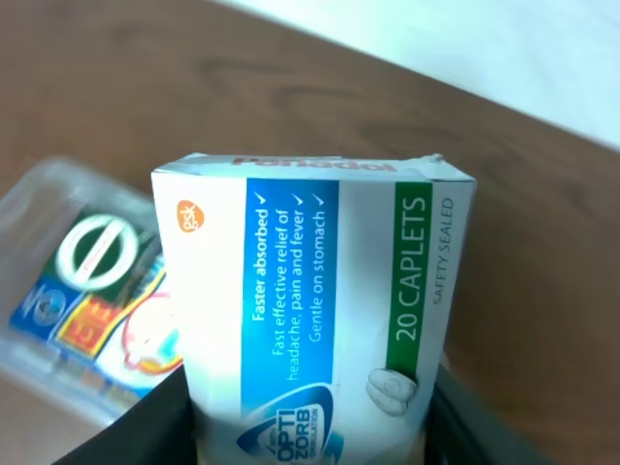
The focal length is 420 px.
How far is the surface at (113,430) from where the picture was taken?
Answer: About 6.1 cm
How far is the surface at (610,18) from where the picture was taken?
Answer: About 34.9 cm
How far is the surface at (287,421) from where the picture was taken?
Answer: About 7.0 cm
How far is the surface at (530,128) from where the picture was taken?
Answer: About 47.0 cm
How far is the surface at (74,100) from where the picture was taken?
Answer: About 43.8 cm
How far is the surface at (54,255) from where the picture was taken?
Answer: About 32.0 cm
